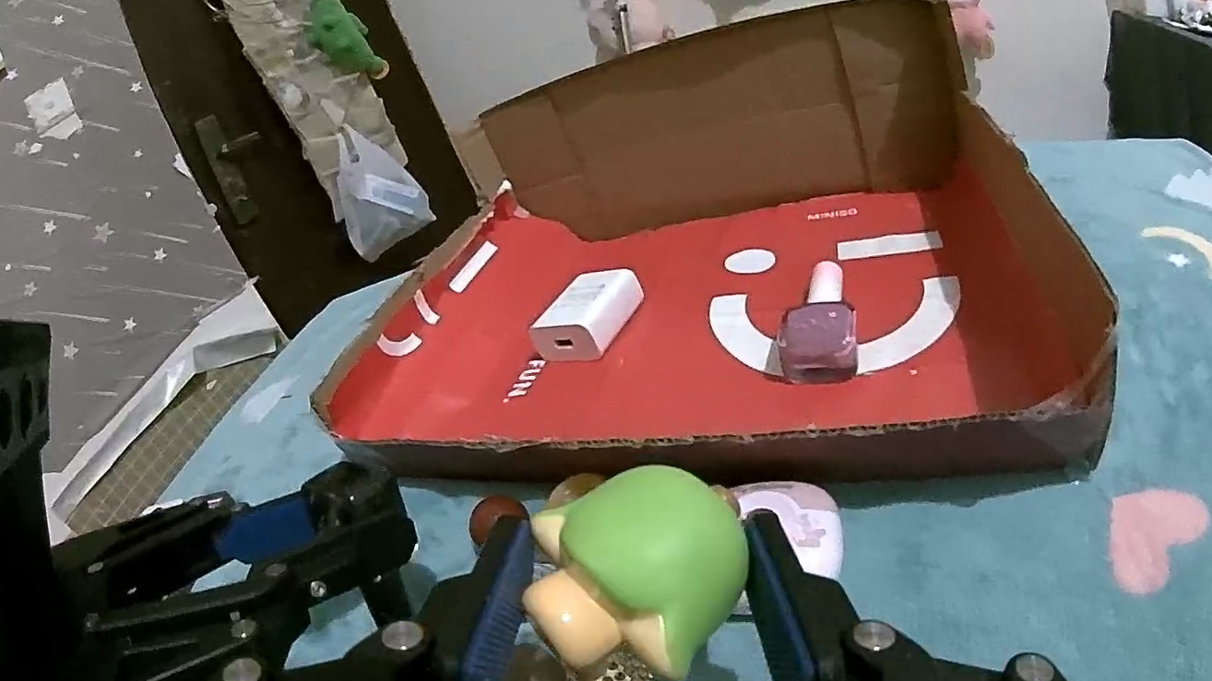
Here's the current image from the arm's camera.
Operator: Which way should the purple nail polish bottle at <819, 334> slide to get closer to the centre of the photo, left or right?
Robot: left
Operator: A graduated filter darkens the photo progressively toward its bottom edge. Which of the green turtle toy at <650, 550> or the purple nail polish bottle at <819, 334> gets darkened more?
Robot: the green turtle toy
